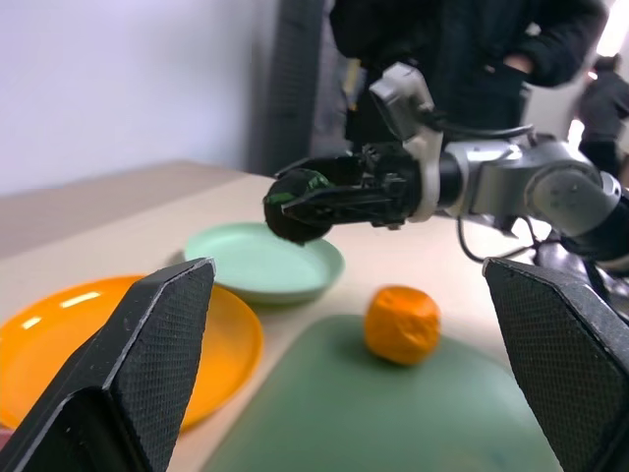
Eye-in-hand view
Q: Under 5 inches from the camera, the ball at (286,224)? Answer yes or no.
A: no
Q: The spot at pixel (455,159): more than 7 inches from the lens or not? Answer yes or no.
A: yes
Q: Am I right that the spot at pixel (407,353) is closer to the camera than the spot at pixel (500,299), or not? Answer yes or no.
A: no
